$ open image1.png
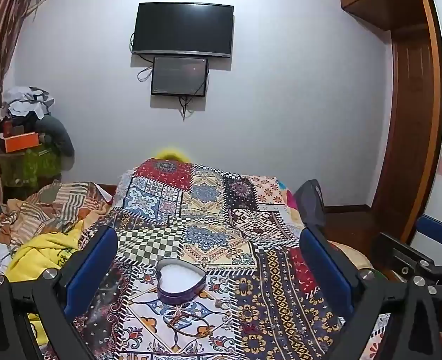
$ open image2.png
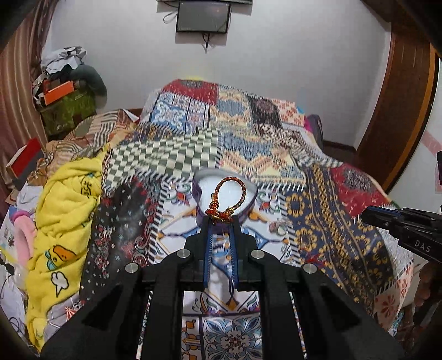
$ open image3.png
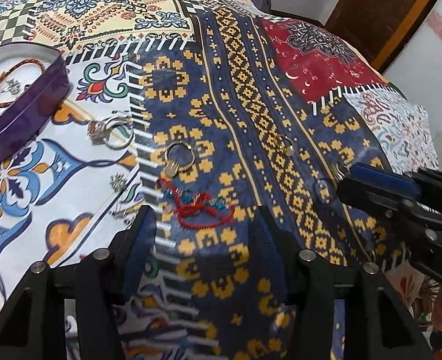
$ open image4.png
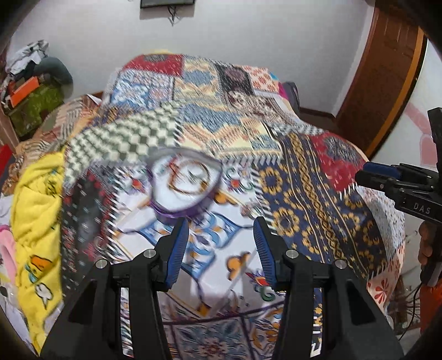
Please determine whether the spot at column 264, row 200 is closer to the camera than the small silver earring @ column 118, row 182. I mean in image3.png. No
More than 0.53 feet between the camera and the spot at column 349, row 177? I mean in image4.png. Yes
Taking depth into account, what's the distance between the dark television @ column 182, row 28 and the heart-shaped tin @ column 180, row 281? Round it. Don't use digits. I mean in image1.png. Five feet
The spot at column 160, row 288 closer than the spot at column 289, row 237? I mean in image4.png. Yes
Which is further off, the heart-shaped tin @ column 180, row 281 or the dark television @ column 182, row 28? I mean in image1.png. The dark television
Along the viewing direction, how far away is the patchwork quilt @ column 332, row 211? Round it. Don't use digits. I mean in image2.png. One foot
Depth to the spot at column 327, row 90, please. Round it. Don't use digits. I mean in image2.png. Four feet
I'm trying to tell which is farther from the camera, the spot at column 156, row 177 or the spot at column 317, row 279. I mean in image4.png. The spot at column 156, row 177
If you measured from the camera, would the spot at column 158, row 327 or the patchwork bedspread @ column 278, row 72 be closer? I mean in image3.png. The spot at column 158, row 327
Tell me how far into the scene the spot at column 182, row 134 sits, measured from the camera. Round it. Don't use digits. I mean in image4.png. One foot
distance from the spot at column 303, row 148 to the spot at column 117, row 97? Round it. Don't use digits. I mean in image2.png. Five feet
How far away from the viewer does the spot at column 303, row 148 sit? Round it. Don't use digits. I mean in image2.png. Two feet
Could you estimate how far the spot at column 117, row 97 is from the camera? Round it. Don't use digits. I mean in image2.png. Four feet
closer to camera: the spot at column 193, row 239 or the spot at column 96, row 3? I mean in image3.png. The spot at column 193, row 239
